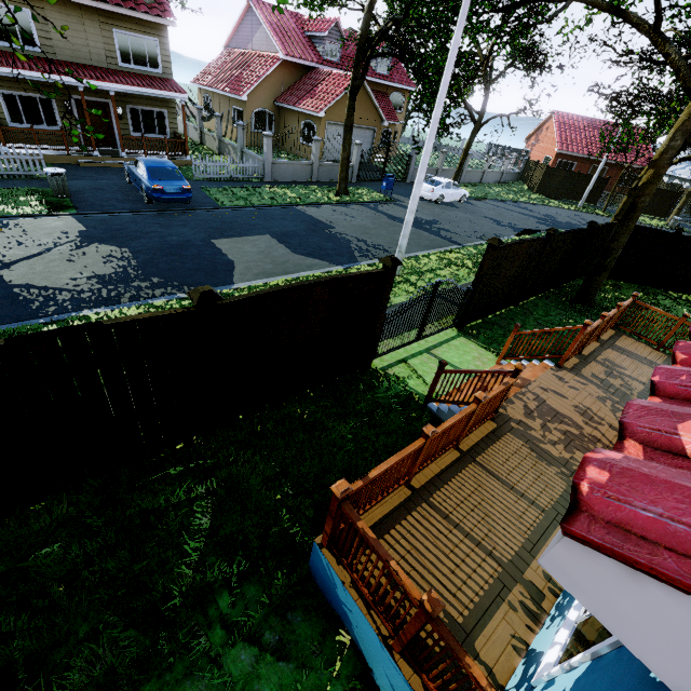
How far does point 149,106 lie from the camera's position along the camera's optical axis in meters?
18.7

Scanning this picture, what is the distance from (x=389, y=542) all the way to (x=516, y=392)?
4.07 metres

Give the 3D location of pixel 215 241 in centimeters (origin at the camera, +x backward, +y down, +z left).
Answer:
(-1244, -375, 468)

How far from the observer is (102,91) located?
56.6 ft

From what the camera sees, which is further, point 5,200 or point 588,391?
point 5,200

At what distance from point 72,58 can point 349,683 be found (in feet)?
80.5

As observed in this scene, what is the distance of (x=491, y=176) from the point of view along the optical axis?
34.9 metres

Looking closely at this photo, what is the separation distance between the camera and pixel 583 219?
27578 millimetres

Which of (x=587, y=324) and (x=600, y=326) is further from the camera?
(x=600, y=326)

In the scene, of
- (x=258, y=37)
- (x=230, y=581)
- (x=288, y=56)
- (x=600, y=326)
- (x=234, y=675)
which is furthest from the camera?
(x=258, y=37)

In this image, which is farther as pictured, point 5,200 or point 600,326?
point 5,200

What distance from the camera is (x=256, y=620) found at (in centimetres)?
378

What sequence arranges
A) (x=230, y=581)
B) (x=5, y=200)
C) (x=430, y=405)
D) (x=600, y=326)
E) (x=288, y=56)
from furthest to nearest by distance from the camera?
(x=288, y=56) > (x=5, y=200) > (x=600, y=326) > (x=430, y=405) > (x=230, y=581)

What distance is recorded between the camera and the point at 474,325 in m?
10.2

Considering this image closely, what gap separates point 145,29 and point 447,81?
17212 mm

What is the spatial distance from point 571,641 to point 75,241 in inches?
554

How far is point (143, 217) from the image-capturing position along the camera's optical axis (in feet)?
43.3

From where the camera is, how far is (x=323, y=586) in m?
3.99

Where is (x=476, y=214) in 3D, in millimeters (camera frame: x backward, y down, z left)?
(-22906, -8697, -8697)

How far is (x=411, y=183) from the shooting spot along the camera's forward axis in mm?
27781

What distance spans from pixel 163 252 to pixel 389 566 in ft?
37.4

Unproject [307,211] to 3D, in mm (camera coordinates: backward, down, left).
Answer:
(-17312, -6736, 1921)

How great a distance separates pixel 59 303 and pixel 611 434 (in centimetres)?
1178
